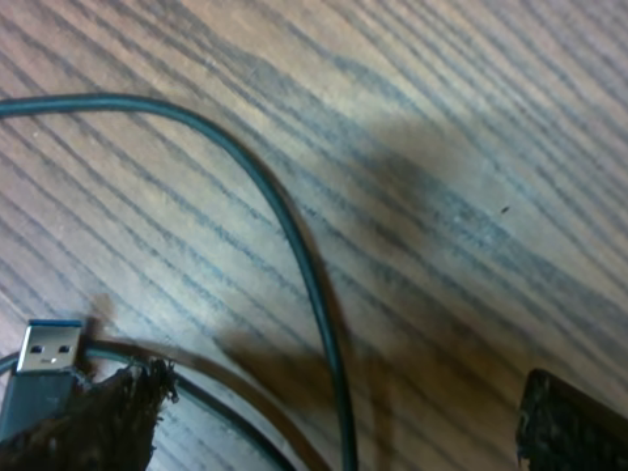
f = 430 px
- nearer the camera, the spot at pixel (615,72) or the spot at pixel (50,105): spot at pixel (615,72)
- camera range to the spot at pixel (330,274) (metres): 0.113
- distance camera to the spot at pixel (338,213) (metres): 0.112
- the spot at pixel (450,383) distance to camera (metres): 0.110
